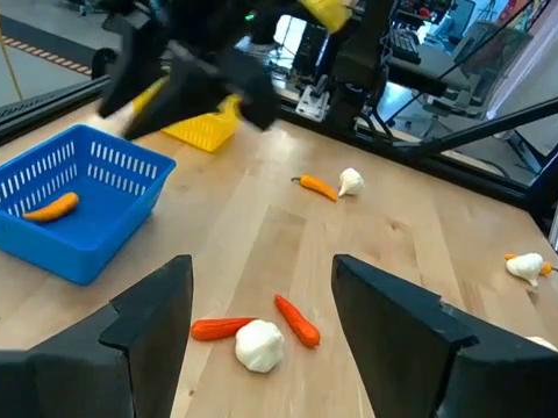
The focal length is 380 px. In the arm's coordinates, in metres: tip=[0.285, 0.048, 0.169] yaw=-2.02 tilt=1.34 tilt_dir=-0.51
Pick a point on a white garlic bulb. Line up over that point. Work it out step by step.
White garlic bulb: pixel (259, 344)
Spot straight below the gripper: below the picture
Offset right in the picture ~ 0.050 m
Offset up in the picture ~ 0.093 m
Picture right, in the arm's axes = (cos(yaw), sin(yaw)) = (cos(-2.02), sin(-2.02)) = (-0.434, -0.901)
Picture up, in the arm's axes = (-sin(yaw), cos(yaw)) = (0.901, -0.434)
Move = offset right * picture right + offset up * picture up = 0.050 * (-0.434, -0.901) + 0.093 * (0.901, -0.434) = (0.062, -0.085) m
New position = tip + move = (0.285, 0.048) + (0.062, -0.085) = (0.347, -0.037) m
Length of the move = sqrt(0.062**2 + (-0.085)**2) = 0.105 m
Lined up before the move (within 0.02 m)? 0.105 >= 0.02, so no
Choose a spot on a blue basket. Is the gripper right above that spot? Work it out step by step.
Blue basket: pixel (69, 211)
Spot straight below the gripper: below the picture
Offset right in the picture ~ -0.127 m
Offset up in the picture ~ 0.217 m
Picture right, in the arm's axes = (cos(yaw), sin(yaw)) = (cos(-2.02), sin(-2.02)) = (-0.434, -0.901)
Picture up, in the arm's axes = (-sin(yaw), cos(yaw)) = (0.901, -0.434)
Move = offset right * picture right + offset up * picture up = -0.127 * (-0.434, -0.901) + 0.217 * (0.901, -0.434) = (0.251, 0.020) m
New position = tip + move = (0.285, 0.048) + (0.251, 0.020) = (0.536, 0.068) m
Length of the move = sqrt(0.251**2 + 0.020**2) = 0.252 m
Lined up (within 0.02 m)? 0.252 >= 0.02, so no
